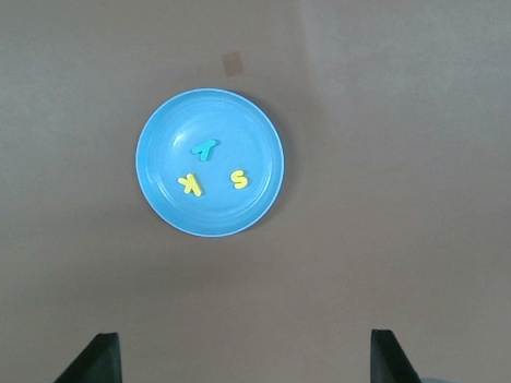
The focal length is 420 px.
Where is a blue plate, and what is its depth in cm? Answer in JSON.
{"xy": [167, 147], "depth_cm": 57.8}
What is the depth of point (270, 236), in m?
0.597
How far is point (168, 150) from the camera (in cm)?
57.9
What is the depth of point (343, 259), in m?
0.597
